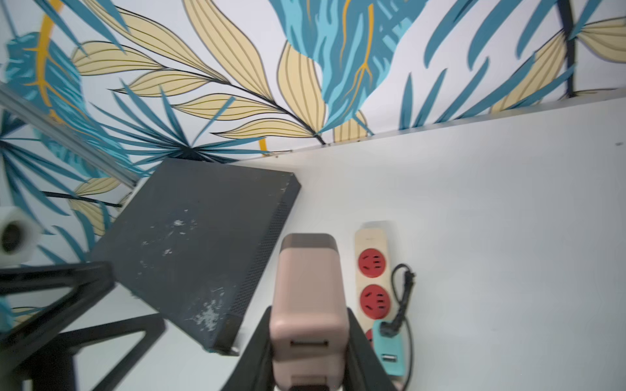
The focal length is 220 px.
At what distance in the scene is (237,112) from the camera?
0.485 metres

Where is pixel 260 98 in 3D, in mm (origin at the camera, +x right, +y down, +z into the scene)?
(-97, -180, 452)

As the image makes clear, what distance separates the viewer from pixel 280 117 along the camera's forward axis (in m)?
0.481

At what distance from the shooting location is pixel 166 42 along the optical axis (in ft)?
1.276

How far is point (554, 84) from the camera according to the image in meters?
0.363

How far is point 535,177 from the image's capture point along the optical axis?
1.019 feet

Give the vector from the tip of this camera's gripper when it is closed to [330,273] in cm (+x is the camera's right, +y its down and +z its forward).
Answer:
(0.8, -2.2, -1.2)

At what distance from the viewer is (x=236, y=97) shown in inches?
17.97

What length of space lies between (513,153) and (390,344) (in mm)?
336

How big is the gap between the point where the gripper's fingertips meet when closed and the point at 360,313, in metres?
0.207

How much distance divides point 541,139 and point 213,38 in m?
0.549

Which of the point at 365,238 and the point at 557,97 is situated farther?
the point at 557,97

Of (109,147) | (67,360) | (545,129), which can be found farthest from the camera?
(109,147)

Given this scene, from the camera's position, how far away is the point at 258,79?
420 mm

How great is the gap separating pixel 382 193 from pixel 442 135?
0.156 m

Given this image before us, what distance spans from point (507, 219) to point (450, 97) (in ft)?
0.731

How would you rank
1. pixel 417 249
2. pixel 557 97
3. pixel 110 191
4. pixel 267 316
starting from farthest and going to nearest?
1. pixel 110 191
2. pixel 557 97
3. pixel 417 249
4. pixel 267 316

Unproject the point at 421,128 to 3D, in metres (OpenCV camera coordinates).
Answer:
(0.228, -0.118, 0.439)

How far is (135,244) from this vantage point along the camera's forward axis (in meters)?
0.467

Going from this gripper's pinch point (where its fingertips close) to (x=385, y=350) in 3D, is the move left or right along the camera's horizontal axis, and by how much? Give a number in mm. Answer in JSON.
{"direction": "right", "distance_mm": 71}

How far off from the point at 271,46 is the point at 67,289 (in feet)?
1.272

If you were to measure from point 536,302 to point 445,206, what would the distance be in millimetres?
138

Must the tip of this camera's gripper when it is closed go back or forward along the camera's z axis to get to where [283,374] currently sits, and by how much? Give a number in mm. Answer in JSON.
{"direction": "back", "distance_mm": 22}

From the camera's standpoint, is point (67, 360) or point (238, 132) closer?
point (67, 360)

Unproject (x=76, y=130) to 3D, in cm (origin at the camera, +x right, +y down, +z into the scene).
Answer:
(-62.4, -15.6, 59.1)

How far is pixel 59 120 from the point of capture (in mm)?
568
